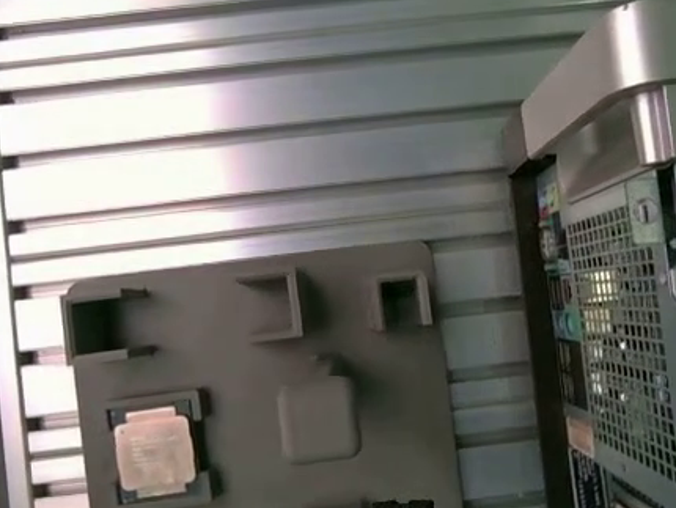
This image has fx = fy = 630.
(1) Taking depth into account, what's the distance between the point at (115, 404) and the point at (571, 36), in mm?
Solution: Roughly 351 mm.
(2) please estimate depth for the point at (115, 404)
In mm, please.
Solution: Roughly 355 mm.
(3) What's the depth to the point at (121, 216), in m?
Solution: Roughly 0.384 m.
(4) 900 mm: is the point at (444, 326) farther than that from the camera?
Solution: No.
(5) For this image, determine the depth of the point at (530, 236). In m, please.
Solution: Roughly 0.358 m.
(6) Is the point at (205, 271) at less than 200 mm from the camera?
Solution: No.
